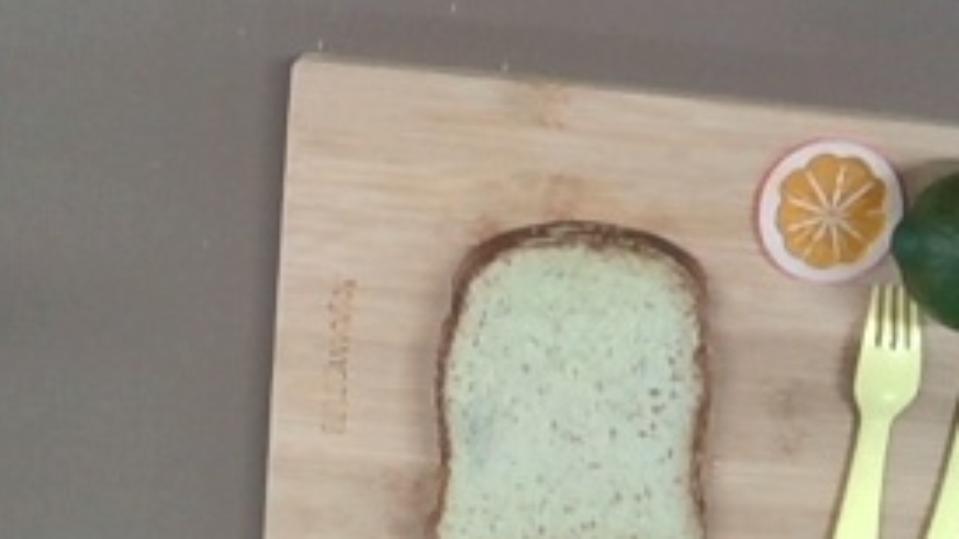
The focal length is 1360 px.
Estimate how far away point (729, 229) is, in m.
0.536
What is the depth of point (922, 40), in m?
0.529
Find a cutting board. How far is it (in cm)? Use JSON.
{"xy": [414, 162], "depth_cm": 53.1}
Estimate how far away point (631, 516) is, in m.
0.552
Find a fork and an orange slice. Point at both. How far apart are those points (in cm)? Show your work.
Fork: pixel (887, 369), depth ≈ 53.9 cm
Orange slice: pixel (827, 222), depth ≈ 53.0 cm
Offset in the image plane ≈ 6.4 cm
Depth offset = 53.9 - 53.0 = 0.9 cm
Total distance = √(offset in the image plane² + depth offset²) = √(6.4² + 0.9²) = 6.5 cm
